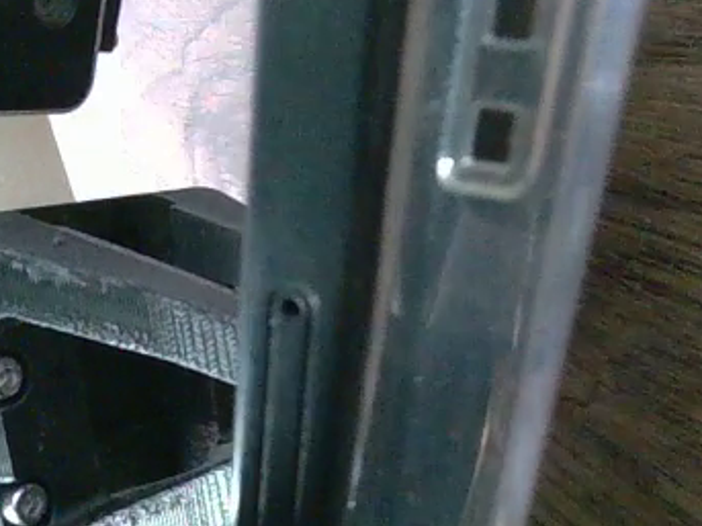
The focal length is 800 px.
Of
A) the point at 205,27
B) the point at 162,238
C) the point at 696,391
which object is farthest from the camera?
the point at 205,27

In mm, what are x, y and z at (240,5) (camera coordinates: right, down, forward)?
(-35, -81, 252)

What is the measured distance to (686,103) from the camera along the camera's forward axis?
90 millimetres

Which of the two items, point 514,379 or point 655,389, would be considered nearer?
point 514,379

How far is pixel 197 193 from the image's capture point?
165 millimetres

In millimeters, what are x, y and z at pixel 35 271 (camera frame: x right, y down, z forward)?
(-47, 1, 116)

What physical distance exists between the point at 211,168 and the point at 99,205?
0.141 meters

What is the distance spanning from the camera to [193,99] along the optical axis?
0.320 meters

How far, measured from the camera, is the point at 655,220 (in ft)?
0.312

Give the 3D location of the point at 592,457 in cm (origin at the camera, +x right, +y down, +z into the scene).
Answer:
(3.2, 2.6, 10.6)

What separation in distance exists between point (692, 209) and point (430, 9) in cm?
4.7

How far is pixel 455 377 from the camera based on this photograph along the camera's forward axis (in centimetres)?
6.2

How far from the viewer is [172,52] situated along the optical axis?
0.358 meters

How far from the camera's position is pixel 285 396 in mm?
68

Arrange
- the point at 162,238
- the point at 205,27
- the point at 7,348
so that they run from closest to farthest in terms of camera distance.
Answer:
the point at 7,348 → the point at 162,238 → the point at 205,27

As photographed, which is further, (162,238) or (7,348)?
(162,238)

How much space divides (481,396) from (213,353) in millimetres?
56

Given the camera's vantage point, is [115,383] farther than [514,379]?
Yes

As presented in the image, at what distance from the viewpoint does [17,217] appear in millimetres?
127

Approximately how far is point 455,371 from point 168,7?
1.119ft

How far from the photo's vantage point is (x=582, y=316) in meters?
0.107

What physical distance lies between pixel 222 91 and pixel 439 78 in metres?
0.230
